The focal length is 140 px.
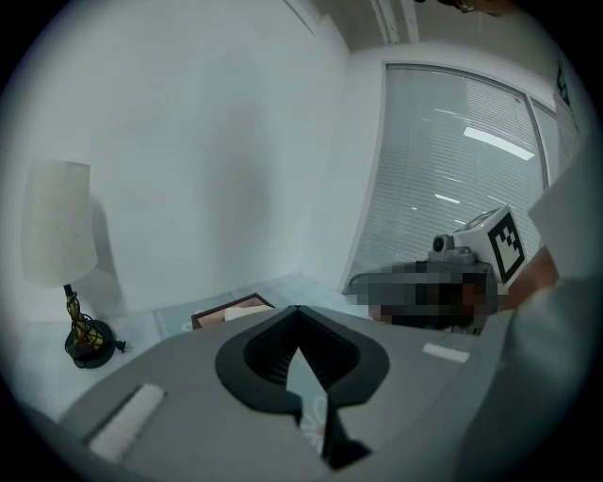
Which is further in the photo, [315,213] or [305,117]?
[315,213]

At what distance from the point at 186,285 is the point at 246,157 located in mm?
454

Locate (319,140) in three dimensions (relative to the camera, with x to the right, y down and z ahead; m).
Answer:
(0.105, -0.558, 0.700)

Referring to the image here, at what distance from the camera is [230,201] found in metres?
0.421

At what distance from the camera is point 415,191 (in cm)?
58.5

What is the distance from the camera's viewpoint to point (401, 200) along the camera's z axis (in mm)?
623

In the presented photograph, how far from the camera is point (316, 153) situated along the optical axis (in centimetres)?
71.1

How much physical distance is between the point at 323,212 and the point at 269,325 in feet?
2.587

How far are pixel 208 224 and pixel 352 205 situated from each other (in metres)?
0.678

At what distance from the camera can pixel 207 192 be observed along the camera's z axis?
0.352m

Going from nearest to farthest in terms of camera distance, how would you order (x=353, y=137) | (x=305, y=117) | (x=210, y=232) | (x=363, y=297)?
(x=363, y=297) < (x=210, y=232) < (x=305, y=117) < (x=353, y=137)

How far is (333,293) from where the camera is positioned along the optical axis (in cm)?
74.1

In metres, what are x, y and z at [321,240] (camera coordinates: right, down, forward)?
(0.121, 0.004, 0.824)

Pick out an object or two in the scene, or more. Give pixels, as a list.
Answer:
- box (232, 310)

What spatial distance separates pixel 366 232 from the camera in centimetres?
71.5

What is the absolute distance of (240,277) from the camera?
0.538 metres

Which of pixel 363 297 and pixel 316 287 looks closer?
pixel 363 297

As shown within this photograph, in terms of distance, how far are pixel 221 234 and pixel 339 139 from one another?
2.788ft
